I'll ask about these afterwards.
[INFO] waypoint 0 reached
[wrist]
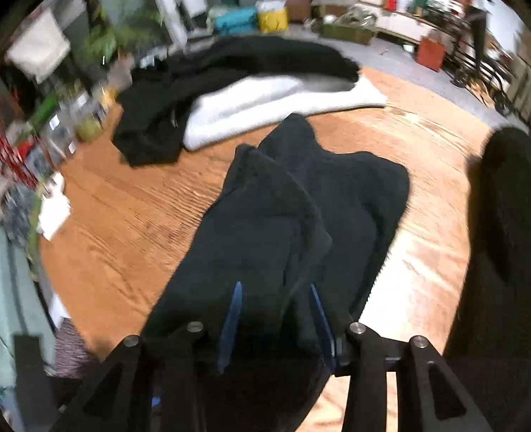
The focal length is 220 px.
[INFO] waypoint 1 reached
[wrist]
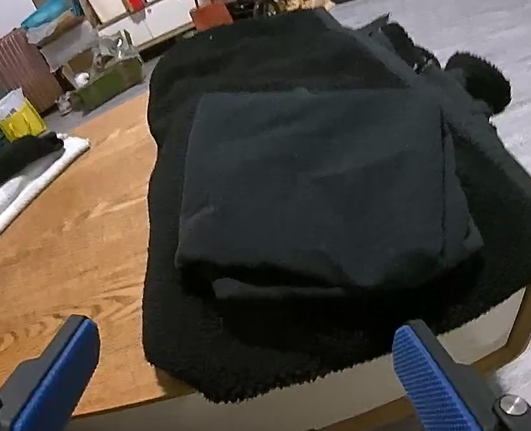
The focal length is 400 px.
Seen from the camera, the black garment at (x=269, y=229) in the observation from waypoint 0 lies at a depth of 19.9 cm.
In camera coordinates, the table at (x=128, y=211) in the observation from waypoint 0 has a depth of 27.4 cm.
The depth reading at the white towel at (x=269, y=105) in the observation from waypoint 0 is 29.1 cm.
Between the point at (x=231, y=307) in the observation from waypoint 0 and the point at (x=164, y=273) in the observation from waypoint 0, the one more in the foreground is the point at (x=231, y=307) in the observation from waypoint 0.
